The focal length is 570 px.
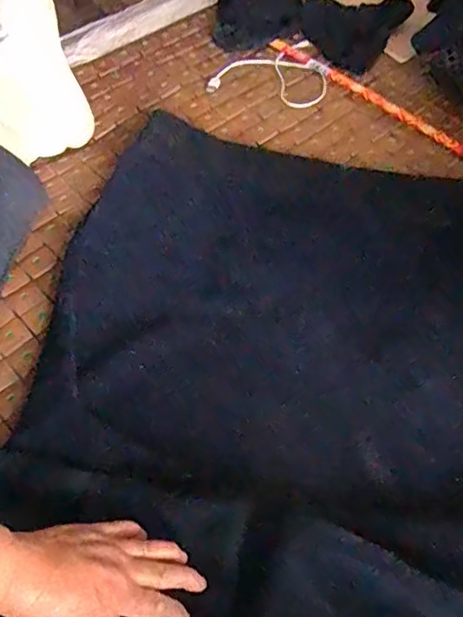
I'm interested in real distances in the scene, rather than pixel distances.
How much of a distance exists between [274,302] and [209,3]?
2.002ft

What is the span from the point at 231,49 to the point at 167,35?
10.6 centimetres

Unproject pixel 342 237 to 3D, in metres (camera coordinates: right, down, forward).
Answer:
(0.126, -0.080, 0.656)

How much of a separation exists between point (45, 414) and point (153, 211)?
255 millimetres

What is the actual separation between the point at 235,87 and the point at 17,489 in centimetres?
62.2

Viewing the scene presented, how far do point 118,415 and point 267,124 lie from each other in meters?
0.467

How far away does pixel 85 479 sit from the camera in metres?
0.506

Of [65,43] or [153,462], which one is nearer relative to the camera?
[153,462]

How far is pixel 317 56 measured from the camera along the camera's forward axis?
886 mm

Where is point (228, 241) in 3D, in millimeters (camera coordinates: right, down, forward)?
(-3, -73, 643)

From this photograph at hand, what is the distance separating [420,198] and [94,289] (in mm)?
394

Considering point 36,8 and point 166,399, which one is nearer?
point 166,399

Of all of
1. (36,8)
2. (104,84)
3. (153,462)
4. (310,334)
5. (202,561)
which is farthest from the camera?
(104,84)

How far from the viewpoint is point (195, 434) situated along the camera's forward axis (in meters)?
0.531

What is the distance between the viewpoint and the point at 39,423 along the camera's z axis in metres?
0.541

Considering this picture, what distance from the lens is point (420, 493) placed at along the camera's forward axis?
19.35 inches

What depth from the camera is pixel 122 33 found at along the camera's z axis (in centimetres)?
92.2

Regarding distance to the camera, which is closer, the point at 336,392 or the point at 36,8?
the point at 336,392

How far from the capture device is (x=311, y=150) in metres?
0.783

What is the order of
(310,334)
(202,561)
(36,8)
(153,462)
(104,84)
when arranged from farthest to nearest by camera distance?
(104,84), (36,8), (310,334), (153,462), (202,561)

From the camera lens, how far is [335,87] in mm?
841

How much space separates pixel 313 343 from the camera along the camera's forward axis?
577 mm

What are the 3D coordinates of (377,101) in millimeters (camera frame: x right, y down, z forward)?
(203, -285, 816)
